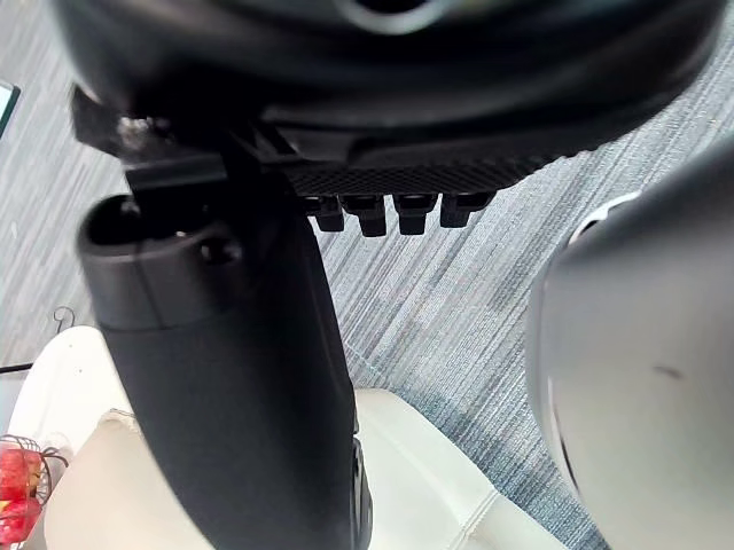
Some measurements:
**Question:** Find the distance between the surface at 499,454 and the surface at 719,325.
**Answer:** About 58.3cm.

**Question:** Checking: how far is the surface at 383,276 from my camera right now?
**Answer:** About 75.4cm.

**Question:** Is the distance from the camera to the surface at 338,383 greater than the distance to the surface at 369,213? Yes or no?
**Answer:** No.

